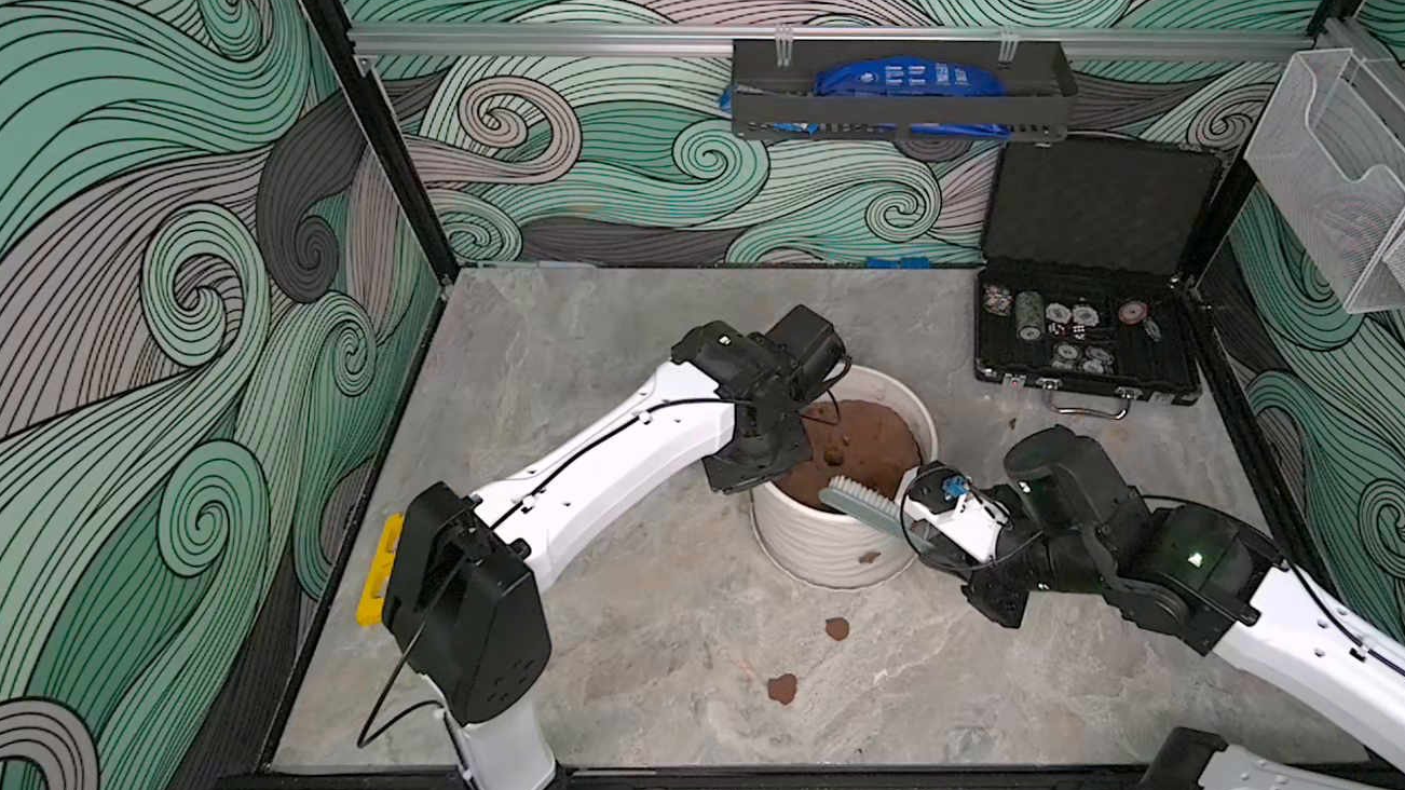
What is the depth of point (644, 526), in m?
0.948
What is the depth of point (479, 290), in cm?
120.8
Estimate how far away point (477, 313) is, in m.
1.175
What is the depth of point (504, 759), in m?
0.575
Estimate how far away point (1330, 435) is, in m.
0.977
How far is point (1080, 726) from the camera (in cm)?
81.3
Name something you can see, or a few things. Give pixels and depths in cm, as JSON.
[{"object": "open black tool case", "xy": [1083, 302], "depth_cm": 117.7}, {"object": "blue item in tray", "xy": [931, 77], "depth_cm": 94.0}]
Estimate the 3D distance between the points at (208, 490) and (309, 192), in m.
0.356
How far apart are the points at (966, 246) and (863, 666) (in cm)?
66.2
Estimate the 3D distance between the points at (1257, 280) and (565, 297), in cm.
101.0
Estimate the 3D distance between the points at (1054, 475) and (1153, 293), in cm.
72.8
